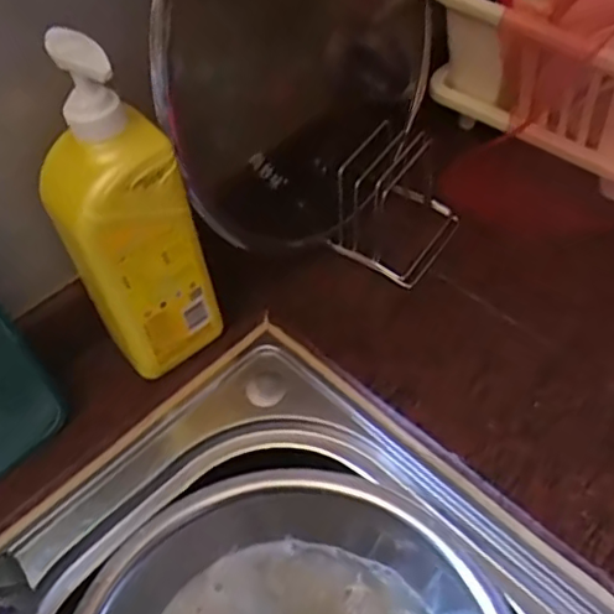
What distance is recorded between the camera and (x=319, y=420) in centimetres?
57.8

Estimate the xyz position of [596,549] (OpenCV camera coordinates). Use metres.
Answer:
(0.198, 0.165, 0.482)

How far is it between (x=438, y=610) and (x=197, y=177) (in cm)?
53.1

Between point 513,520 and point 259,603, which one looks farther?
point 259,603

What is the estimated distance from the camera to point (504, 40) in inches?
24.81

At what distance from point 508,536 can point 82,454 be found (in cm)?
33.8

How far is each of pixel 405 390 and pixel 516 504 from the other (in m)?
0.121

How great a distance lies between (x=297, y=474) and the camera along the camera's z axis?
562 millimetres

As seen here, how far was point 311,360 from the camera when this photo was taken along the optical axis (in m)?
0.600

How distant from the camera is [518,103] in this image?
2.233 feet

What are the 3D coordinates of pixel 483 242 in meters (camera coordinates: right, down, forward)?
(0.166, -0.061, 0.657)

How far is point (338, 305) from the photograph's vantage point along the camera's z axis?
62.2 cm

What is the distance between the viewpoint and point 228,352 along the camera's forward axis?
614 mm

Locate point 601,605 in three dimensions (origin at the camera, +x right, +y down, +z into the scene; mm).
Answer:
(195, 198, 468)

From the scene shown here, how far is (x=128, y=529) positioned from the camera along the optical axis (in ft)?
1.777

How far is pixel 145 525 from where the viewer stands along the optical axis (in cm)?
54.4

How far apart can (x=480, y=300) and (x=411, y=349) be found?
0.266ft

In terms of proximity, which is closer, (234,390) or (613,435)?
(613,435)

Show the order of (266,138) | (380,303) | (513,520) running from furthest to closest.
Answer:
(266,138) > (380,303) > (513,520)

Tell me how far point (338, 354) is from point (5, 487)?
0.944 ft

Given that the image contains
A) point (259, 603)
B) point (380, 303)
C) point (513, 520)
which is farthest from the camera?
point (380, 303)

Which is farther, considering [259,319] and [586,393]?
[259,319]

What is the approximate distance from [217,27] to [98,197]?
0.963ft
